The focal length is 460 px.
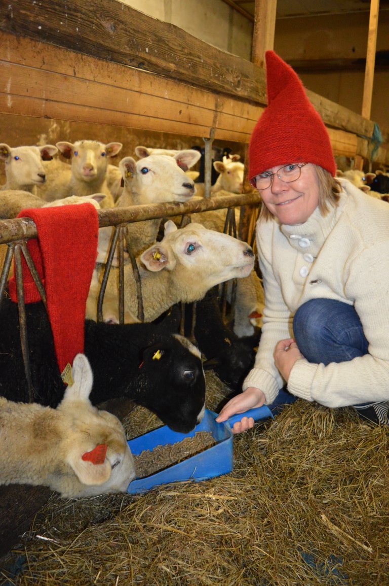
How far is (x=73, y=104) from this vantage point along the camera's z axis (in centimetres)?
244

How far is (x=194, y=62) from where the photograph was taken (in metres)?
3.16

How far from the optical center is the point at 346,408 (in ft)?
8.09

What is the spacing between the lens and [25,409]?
1.98 m

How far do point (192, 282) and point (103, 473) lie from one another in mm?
1288

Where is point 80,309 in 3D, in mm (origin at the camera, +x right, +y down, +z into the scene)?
(-520, 74, 2123)

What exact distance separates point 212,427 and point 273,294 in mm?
801

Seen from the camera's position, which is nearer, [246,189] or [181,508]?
[181,508]

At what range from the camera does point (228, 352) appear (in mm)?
3230

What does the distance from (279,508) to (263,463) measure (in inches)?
11.8

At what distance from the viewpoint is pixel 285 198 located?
6.58 ft

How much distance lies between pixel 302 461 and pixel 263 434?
0.29m

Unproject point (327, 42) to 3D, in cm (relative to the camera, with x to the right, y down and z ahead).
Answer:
(385, -724, 1344)

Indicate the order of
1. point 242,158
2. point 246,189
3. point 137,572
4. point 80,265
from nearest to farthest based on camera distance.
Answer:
point 137,572 < point 80,265 < point 246,189 < point 242,158

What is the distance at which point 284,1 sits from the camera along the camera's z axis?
467 inches

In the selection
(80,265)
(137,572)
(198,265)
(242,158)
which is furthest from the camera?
(242,158)

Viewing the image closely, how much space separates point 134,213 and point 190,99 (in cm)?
122

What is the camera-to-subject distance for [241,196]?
3.67 metres

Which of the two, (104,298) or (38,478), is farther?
(104,298)

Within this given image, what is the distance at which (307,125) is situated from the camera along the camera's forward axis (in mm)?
1948

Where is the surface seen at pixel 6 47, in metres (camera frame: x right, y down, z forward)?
(-0.82, -1.07, 2.03)

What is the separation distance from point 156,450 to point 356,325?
123 centimetres

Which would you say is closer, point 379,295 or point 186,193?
point 379,295
